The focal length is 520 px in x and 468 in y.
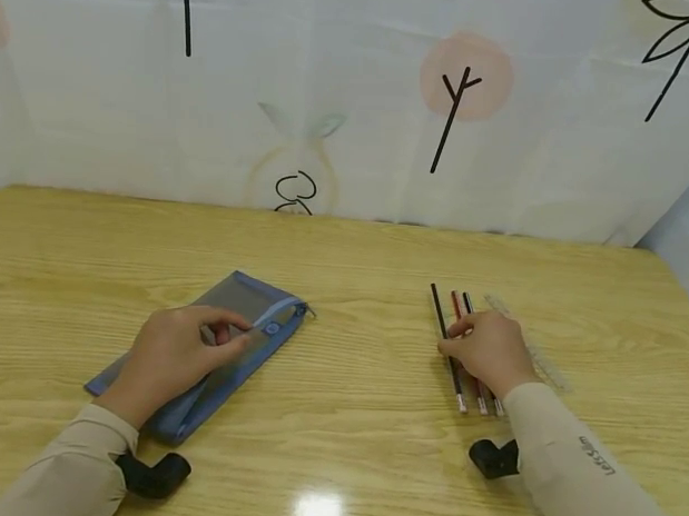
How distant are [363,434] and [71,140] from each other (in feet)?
1.82

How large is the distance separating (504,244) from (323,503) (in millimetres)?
491

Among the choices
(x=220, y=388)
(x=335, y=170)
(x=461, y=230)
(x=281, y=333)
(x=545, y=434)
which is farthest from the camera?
(x=461, y=230)

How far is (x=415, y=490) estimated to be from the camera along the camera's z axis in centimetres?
49.4

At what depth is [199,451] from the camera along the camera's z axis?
0.50 m

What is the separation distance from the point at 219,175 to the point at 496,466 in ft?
1.73

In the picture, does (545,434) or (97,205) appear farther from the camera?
(97,205)

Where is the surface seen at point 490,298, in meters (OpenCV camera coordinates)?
(0.195, 0.060, 0.700)

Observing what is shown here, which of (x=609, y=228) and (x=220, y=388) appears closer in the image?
(x=220, y=388)

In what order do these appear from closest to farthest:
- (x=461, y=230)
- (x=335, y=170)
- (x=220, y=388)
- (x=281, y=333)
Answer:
1. (x=220, y=388)
2. (x=281, y=333)
3. (x=335, y=170)
4. (x=461, y=230)

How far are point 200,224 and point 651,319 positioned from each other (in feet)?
2.11

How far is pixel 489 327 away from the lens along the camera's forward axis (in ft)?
1.78

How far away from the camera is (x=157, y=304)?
2.044 ft

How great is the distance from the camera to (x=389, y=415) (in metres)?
0.55

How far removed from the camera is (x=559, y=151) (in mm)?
695

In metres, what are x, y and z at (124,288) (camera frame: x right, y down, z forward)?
(-0.262, 0.040, 0.630)

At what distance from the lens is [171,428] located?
0.48 meters

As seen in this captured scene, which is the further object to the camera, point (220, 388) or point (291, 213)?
point (291, 213)

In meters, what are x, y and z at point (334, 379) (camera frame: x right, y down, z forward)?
(-0.010, 0.146, 0.577)

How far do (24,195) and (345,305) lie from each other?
19.13 inches

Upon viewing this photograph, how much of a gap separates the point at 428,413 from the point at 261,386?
0.18 m

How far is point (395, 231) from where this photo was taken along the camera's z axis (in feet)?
2.58

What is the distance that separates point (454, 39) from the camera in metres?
0.59
